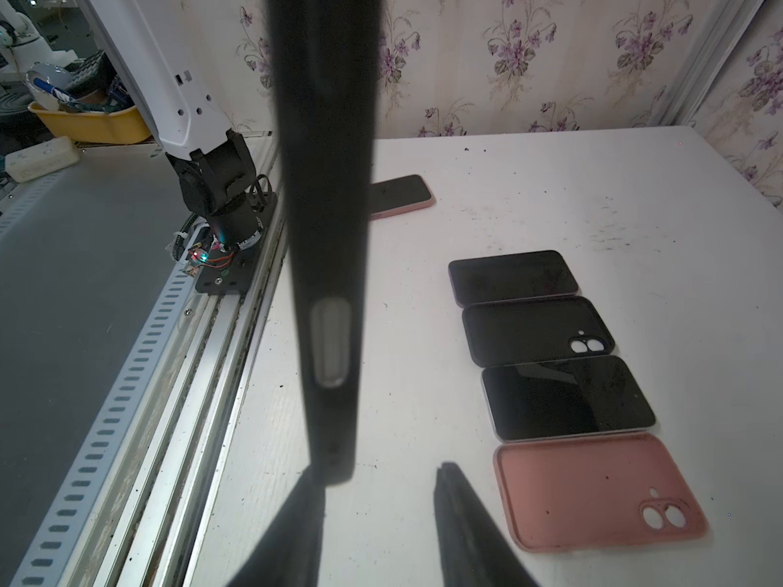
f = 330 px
Operator: After spinning the image half a turn, is the bare phone on the right-hand side?
Robot: no
Operator: Someone who gets it right says the bare phone is on which side of the gripper in the camera view, right or left?
Robot: right
Operator: Which way should the empty black case @ (536, 336) be pushed to move it toward the nearest side edge of the photo, left or right?
Robot: right
Operator: Would the empty black case @ (536, 336) survive a crop that discards the right half of the image?
Robot: no
